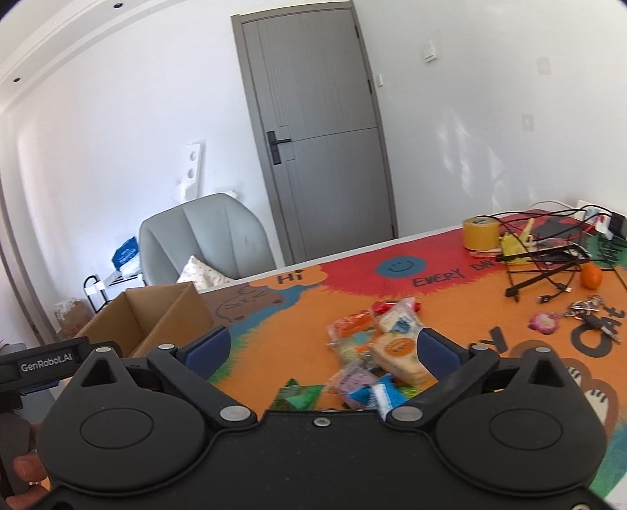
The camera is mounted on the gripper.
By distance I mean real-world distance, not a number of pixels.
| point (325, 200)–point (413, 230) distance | 64 cm |
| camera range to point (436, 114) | 117 cm |
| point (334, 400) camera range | 28 cm |
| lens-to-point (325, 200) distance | 202 cm |
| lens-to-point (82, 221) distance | 174 cm |
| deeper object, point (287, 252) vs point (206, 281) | point (287, 252) |
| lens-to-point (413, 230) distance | 186 cm |
